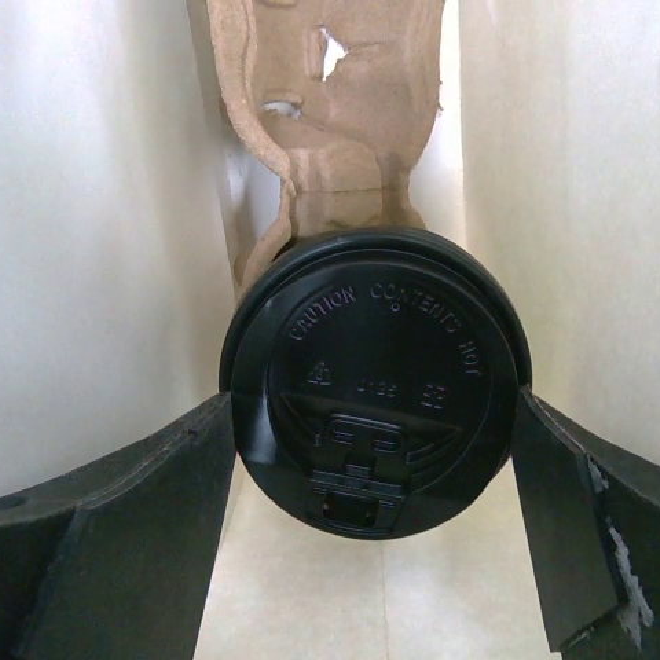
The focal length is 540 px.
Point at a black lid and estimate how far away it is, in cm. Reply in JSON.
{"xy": [374, 360], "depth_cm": 14.2}
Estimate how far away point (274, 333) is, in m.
0.139
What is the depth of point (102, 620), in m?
0.076
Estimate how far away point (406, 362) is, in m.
0.142
